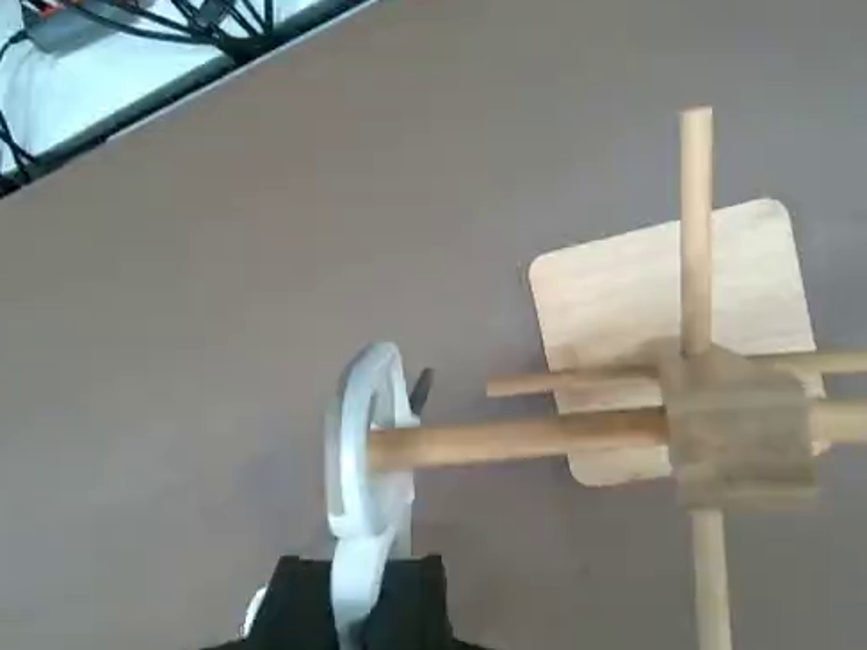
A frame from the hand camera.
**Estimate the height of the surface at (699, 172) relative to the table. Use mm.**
approx. 248 mm

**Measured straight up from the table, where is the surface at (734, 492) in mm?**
approx. 340 mm

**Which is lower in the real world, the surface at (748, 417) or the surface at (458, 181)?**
the surface at (458, 181)

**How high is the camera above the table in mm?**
approx. 483 mm

